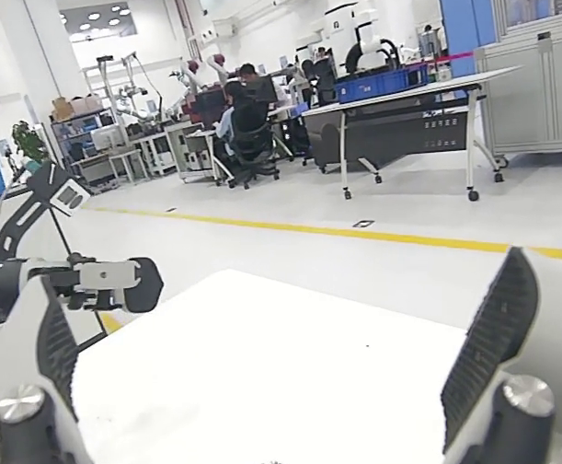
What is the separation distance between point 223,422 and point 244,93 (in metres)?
4.69

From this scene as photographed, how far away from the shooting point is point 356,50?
422.8 cm

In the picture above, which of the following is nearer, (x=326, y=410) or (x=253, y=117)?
(x=326, y=410)

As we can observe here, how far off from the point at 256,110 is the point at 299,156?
106.5 cm

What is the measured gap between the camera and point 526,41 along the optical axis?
2806 millimetres

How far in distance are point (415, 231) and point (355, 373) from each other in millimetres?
2256

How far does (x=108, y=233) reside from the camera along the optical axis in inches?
179.76

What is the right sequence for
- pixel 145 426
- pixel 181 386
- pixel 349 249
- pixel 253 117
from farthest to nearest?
pixel 253 117 > pixel 349 249 > pixel 181 386 > pixel 145 426

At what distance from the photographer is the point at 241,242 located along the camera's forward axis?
3.32 metres

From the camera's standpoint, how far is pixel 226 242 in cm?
341.0

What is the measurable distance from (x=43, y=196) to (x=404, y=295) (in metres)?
1.84

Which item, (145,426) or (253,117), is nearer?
(145,426)

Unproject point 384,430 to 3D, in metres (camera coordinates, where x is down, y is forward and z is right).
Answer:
(0.182, 0.405, 0.099)

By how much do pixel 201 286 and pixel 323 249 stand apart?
6.526 feet

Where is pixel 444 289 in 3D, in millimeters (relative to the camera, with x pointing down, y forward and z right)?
(247, 1973, 732)

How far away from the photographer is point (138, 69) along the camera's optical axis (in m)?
6.69

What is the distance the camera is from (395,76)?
10.029ft

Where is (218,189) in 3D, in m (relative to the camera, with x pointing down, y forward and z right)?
(-0.538, 5.309, -0.712)

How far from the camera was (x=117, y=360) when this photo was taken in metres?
0.66

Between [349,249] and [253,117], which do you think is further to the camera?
[253,117]

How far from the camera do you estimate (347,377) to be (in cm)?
48.7

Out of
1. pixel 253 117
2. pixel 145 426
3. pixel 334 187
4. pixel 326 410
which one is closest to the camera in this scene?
pixel 326 410

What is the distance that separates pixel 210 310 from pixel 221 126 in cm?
443.7
